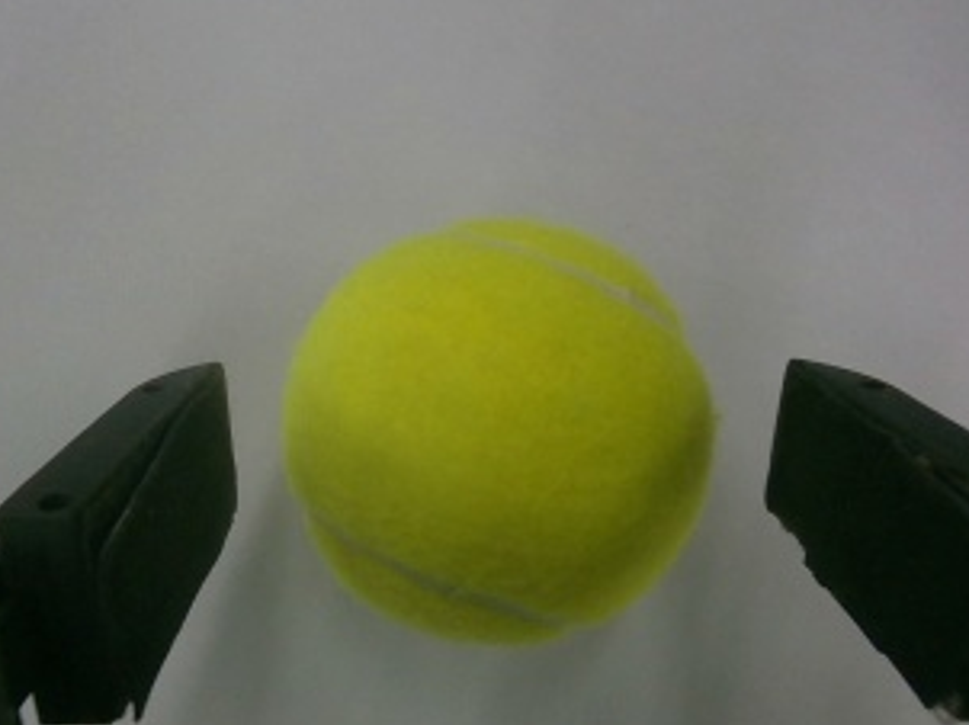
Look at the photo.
Edge to edge, how wide is the tennis ball? A rough figure will do.
6 cm
